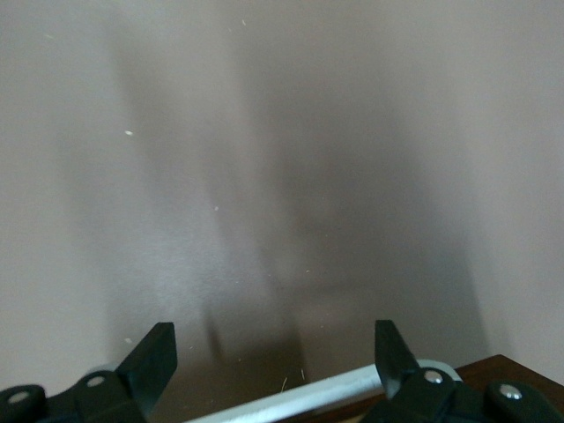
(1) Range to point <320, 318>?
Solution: 30.6 cm
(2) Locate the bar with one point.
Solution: <305, 397>
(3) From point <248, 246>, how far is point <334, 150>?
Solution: 11.5 cm
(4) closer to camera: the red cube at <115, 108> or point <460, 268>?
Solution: not visible
